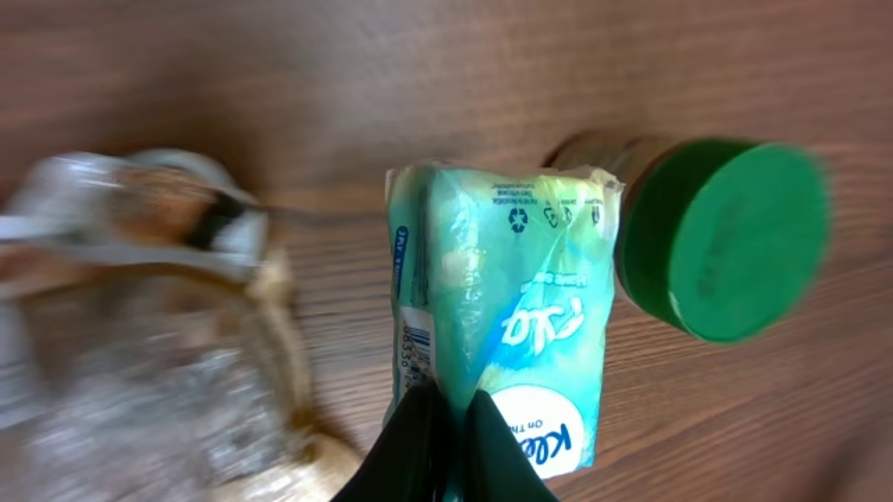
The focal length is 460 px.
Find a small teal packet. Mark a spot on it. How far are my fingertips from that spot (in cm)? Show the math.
Where the fingertips would meet: at (444, 412), depth ≈ 9.5 cm
Small teal packet: at (504, 239), depth ≈ 8.6 cm
Ahead = object depth − fingertip depth = 8.6 − 9.5 = -0.9 cm
Right of the fingertips ≈ 1.1 cm
Down from the fingertips ≈ -3.6 cm
Straight-line distance = √(ahead² + right² + down²) = √((-0.9)² + 1.1² + (-3.6)²) = 3.9 cm
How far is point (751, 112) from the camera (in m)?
0.231
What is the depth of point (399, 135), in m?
0.180
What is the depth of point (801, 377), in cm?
31.0
